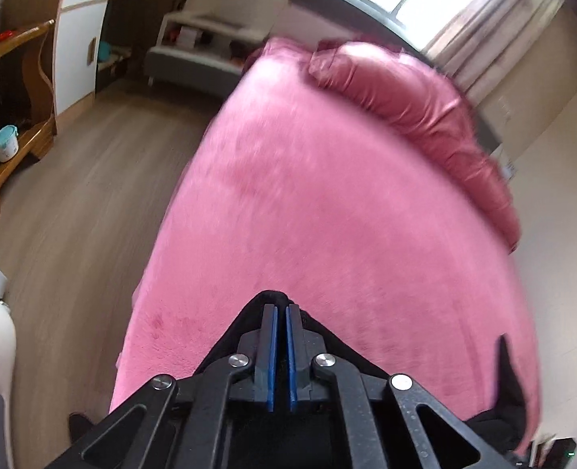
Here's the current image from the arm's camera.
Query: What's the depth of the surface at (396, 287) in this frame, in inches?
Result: approx. 12.7 inches
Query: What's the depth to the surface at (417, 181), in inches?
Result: approx. 23.7 inches
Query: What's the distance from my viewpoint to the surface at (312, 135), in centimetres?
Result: approx. 44.9 centimetres
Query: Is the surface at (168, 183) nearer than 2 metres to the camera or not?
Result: yep
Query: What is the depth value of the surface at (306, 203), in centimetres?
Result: approx. 33.0 centimetres
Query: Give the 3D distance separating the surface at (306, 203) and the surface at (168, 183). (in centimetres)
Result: approx. 68.0 centimetres
